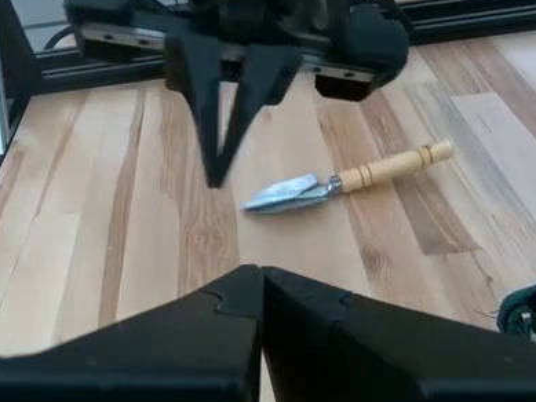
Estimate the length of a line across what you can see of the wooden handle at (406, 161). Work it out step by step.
True span ≈ 9.6 cm
Edges: (342, 182), (453, 147)
Span in pixels = √((453 − 342)² + (182 − 147)²) = 116 px
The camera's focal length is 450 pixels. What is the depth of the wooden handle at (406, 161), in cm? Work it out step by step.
Distance from the camera = focal length × true span ÷ span in pixels = 450 × 9.6 ÷ 116 = 37.2 cm
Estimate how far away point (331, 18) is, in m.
0.234
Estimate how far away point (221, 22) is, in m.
0.237
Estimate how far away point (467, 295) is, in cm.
29.3
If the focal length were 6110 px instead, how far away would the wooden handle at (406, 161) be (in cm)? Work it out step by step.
Distance from the camera = focal length × true span ÷ span in pixels = 6110 × 9.6 ÷ 116 = 505.7 cm
